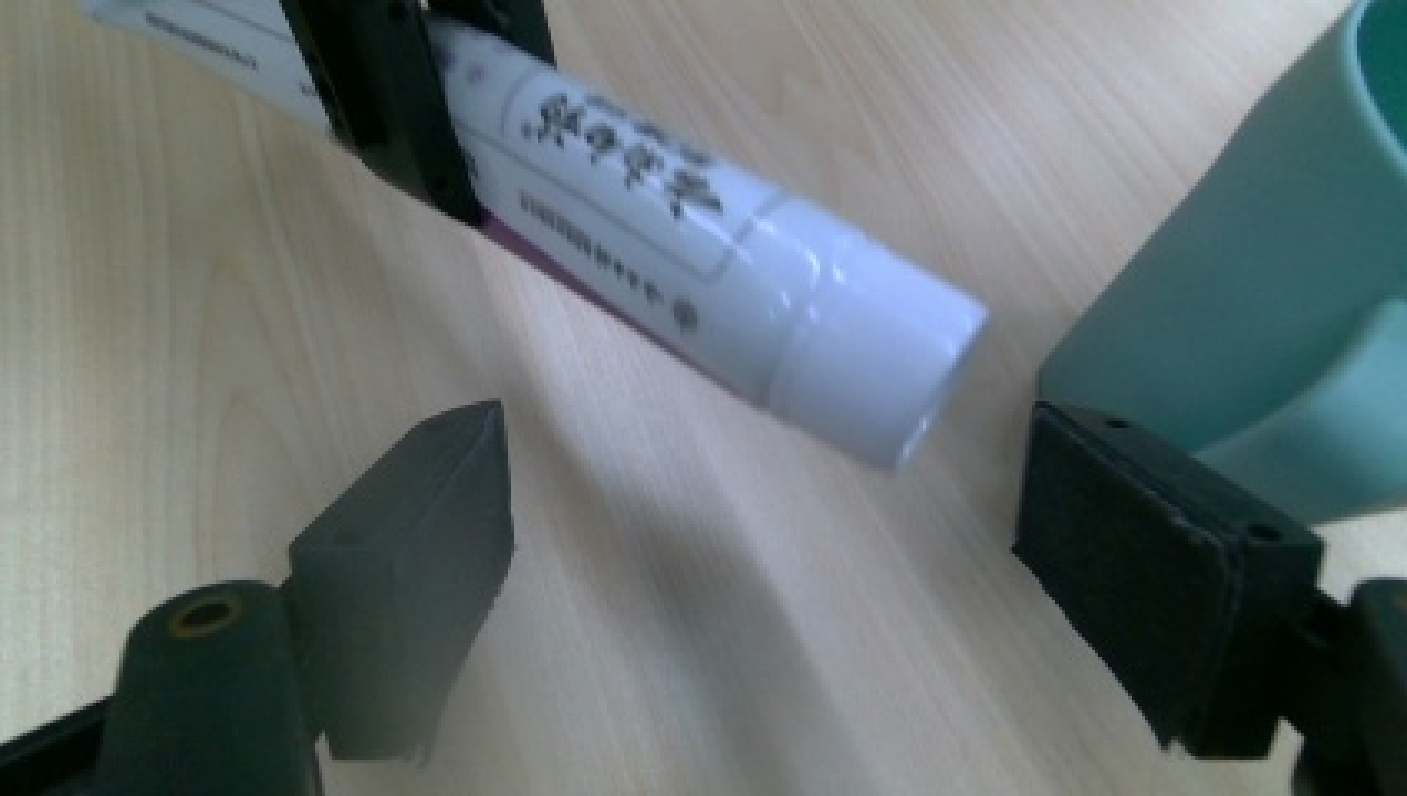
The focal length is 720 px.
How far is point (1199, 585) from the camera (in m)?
0.069
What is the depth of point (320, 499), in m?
0.157
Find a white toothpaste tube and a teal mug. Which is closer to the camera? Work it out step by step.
White toothpaste tube: at (817, 323), depth ≈ 9.3 cm
Teal mug: at (1239, 343), depth ≈ 13.0 cm
Comparison: 9.3 < 13.0
Answer: white toothpaste tube
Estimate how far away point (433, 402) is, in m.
0.171
